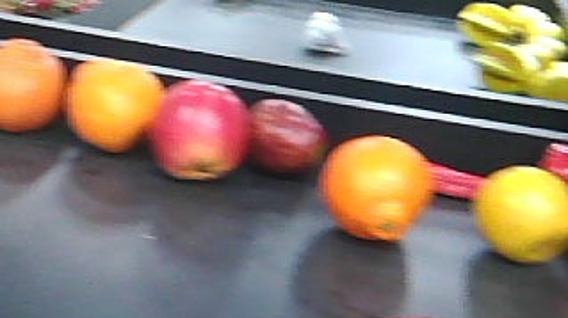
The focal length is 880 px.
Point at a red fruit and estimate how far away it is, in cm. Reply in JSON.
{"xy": [198, 132], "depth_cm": 82.5}
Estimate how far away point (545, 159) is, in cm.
91.4
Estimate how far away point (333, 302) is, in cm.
68.5
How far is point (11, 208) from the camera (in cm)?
76.7
